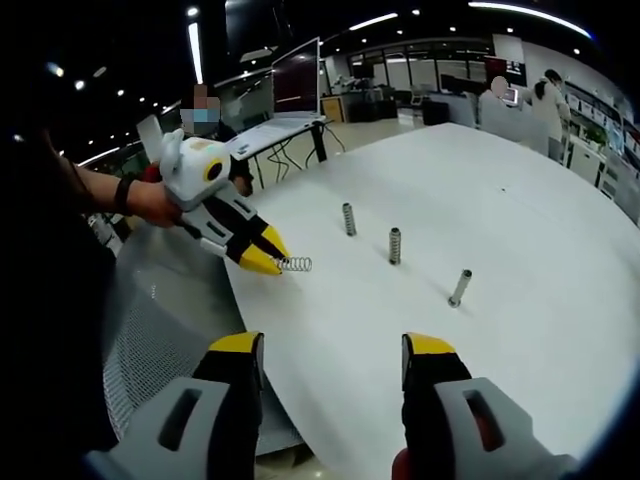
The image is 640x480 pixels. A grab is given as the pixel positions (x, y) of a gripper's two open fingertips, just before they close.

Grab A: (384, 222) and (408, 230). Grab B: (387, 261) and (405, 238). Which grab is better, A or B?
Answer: B

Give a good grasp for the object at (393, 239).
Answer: [[382, 237], [407, 259]]

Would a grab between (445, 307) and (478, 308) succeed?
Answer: No

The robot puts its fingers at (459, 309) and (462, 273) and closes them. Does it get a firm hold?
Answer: Yes

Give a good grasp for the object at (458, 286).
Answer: [[439, 280], [480, 298]]

